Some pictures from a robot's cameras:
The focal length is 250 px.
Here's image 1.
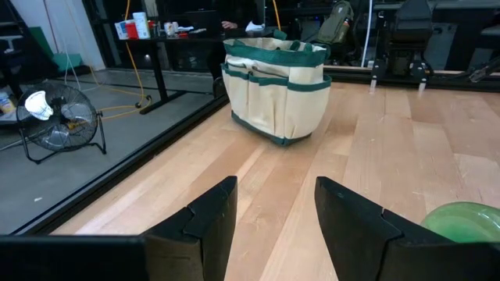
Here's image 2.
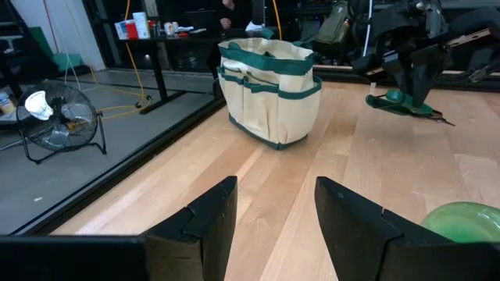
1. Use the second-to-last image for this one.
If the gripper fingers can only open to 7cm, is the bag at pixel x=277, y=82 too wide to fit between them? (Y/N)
Y
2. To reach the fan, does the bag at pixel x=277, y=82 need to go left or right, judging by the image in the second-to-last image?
left
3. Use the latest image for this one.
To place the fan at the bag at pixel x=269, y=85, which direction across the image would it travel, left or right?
right
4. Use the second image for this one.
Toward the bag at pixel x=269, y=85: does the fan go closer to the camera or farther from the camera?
closer
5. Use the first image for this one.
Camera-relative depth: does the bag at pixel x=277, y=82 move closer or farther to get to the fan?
farther
